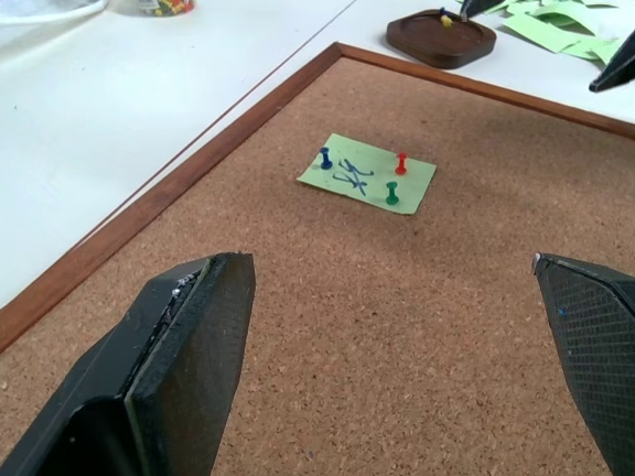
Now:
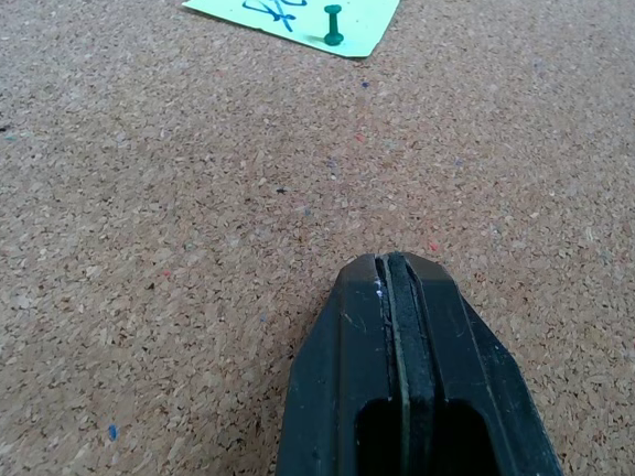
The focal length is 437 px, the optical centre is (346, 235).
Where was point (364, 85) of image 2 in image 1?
[415, 233]
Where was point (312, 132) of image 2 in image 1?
[387, 272]
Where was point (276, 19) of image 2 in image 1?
[354, 186]
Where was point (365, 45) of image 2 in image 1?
[413, 204]
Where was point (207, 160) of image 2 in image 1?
[329, 296]
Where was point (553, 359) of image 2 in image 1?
[539, 410]
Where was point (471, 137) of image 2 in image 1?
[486, 266]
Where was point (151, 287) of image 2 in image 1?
[314, 376]
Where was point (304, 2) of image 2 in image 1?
[372, 173]
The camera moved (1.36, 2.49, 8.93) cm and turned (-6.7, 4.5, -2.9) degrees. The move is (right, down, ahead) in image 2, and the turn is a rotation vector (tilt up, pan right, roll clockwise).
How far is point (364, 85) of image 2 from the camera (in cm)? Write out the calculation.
Match in image 1: (415, 233)
Lens distortion: small
Corrected for the turn = (415, 233) rotated by (6.7, -4.5, 2.9) degrees = (382, 185)
Parallax in y = 185 - 85 = 100 px
Pixels from centre = 185 - 235 = -50 px
Depth = (focal length × move down - pixels from centre × move ahead) / parallax = (437 × 2.49 - (-50) × 8.93) / 100 = (1088.13 - (-446.5)) / 100 = 1534.63 / 100 = 15.3 cm
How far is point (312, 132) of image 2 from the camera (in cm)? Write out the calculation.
Match in image 1: (387, 272)
Lens distortion: small
Corrected for the turn = (387, 272) rotated by (6.7, -4.5, 2.9) degrees = (352, 222)
Parallax in y = 222 - 132 = 90 px
Pixels from centre = 222 - 235 = -13 px
Depth = (focal length × move down - pixels from centre × move ahead) / parallax = (437 × 2.49 - (-13) × 8.93) / 90 = (1088.13 - (-116.09)) / 90 = 1204.22 / 90 = 13.4 cm
